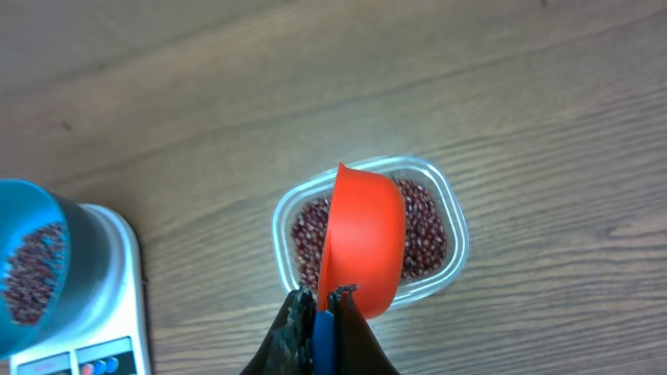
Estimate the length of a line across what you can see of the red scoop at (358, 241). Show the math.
Real span: about 2.9 cm
Edge pixels: (325, 236), (403, 248)
Span in pixels = sqrt((403 - 325)^2 + (248 - 236)^2) = 79 px
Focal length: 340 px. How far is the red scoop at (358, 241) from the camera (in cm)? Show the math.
Depth = focal length * real span / span in pixels = 340 * 2.9 / 79 = 12.5 cm
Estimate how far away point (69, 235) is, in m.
0.300
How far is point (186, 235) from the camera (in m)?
0.392
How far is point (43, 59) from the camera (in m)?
0.460
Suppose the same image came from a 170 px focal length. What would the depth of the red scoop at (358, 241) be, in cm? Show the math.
Depth = focal length * real span / span in pixels = 170 * 2.9 / 79 = 6.2 cm
